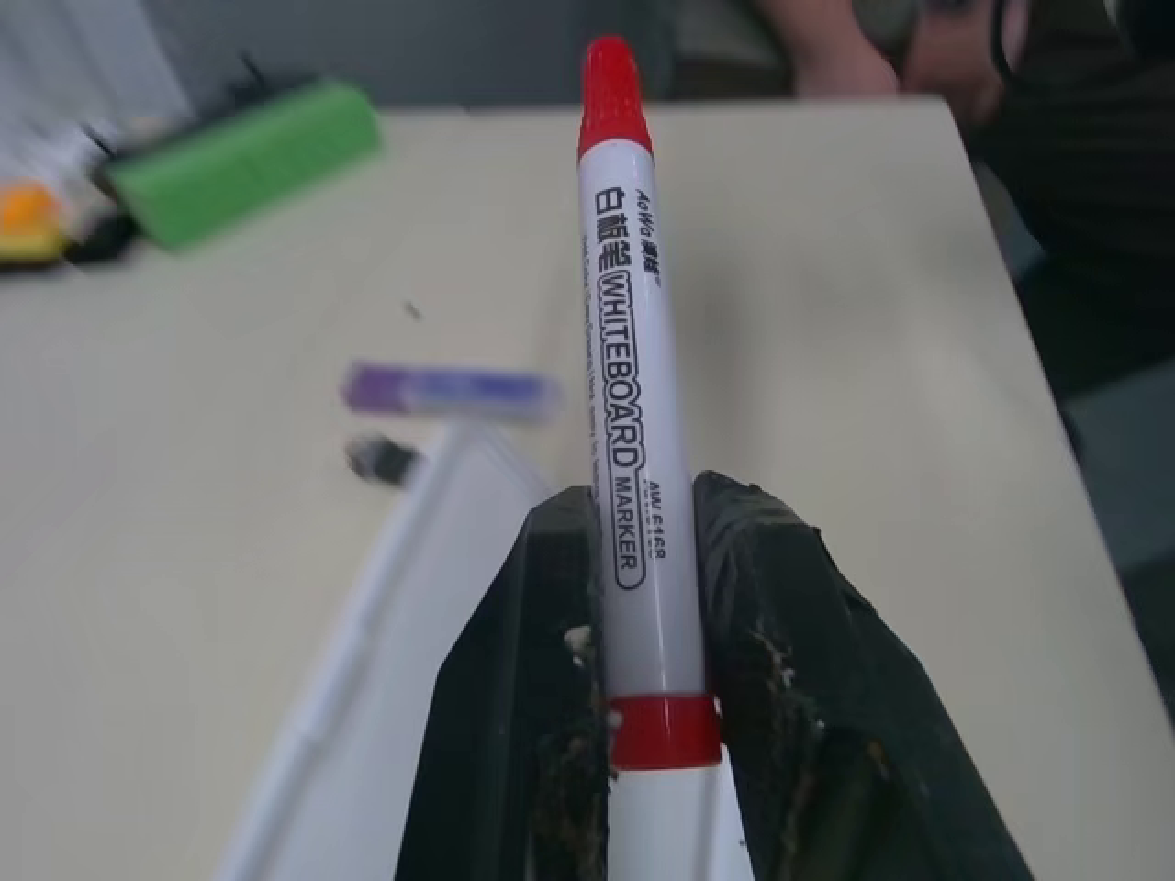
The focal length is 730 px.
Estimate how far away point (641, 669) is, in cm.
8.2
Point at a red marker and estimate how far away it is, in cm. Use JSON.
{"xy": [654, 665], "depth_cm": 8.2}
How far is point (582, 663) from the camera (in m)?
0.063
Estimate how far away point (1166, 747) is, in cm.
23.0
